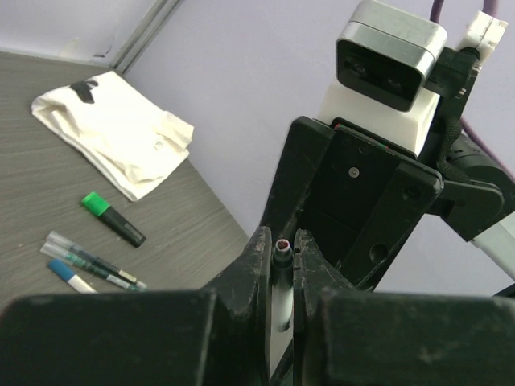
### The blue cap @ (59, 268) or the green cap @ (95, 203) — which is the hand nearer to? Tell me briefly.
The nearer one: the blue cap.

